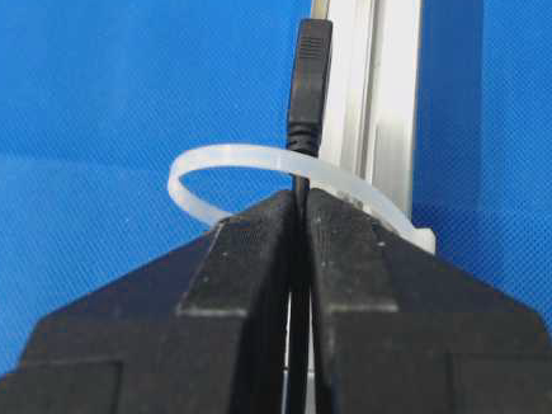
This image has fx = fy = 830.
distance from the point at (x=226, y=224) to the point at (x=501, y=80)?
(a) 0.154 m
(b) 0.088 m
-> a
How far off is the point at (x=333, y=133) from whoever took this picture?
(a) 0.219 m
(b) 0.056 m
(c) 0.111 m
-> a
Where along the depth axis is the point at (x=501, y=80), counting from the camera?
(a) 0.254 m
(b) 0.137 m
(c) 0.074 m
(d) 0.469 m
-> a
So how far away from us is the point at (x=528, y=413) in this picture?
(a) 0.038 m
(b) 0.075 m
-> b
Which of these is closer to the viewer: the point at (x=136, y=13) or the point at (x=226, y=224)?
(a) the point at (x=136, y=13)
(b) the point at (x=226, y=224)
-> b
